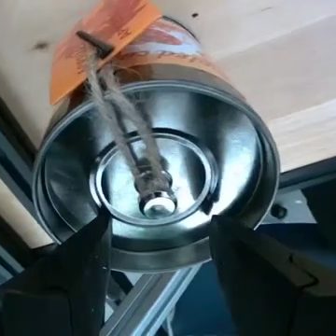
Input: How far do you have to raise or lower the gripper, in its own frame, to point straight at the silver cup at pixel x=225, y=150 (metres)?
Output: 0.029 up
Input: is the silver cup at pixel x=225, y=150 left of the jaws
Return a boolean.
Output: False
